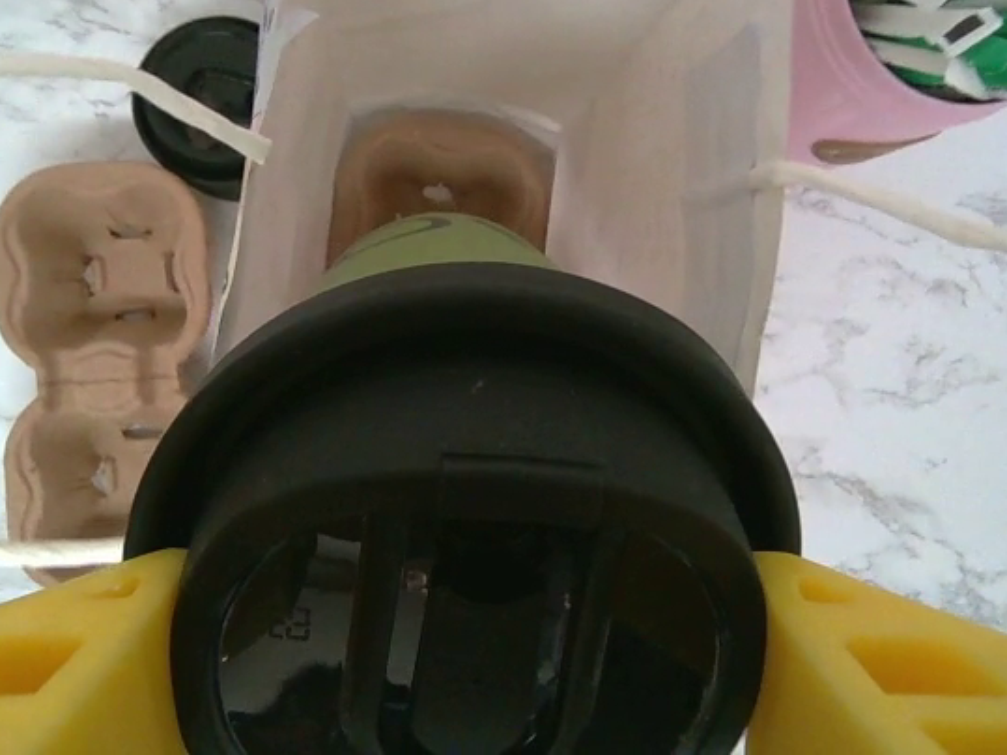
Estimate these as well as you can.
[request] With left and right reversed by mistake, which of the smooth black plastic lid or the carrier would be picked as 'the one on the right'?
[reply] the carrier
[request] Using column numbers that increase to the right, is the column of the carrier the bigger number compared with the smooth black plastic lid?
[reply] no
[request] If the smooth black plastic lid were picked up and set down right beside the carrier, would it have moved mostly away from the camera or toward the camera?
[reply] away from the camera
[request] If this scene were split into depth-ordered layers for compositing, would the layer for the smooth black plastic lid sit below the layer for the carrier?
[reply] no
